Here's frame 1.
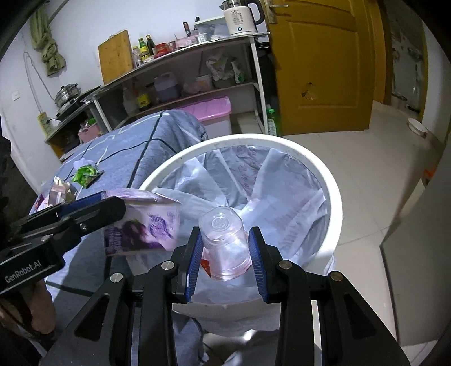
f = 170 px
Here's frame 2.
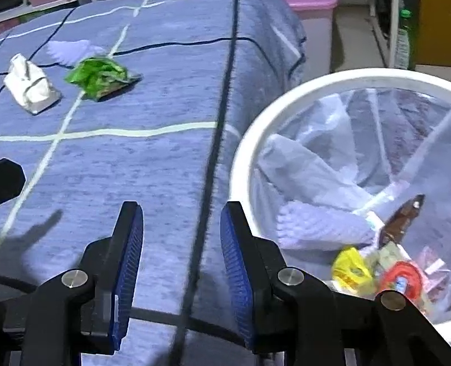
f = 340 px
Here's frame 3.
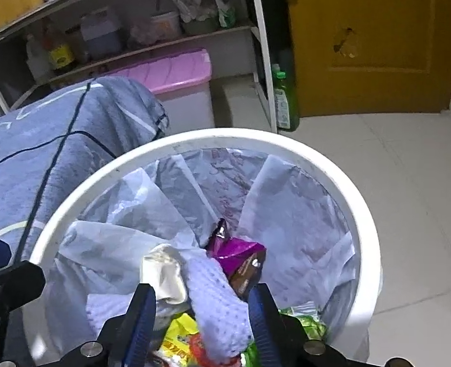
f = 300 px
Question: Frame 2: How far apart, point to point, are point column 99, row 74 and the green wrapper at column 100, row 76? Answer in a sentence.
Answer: Taking depth into account, point column 99, row 74 and the green wrapper at column 100, row 76 are 0.9 cm apart.

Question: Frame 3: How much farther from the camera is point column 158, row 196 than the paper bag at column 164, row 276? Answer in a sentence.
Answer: Depth-wise, point column 158, row 196 exceeds the paper bag at column 164, row 276 by 6.6 cm.

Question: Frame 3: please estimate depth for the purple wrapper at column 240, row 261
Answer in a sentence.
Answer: Relative to the camera, the purple wrapper at column 240, row 261 sits at a depth of 27.8 cm.

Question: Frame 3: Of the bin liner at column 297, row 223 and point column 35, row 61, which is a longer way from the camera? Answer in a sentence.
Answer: When the bin liner at column 297, row 223 and point column 35, row 61 are compared by camera distance, the farther is point column 35, row 61.

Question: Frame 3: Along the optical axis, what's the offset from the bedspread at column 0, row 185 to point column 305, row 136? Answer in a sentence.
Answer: The distance from the camera to point column 305, row 136 minus the distance to the bedspread at column 0, row 185 comes out to 85.1 cm.

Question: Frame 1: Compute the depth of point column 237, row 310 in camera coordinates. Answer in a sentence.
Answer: Point column 237, row 310 sits 9.7 cm from the camera.

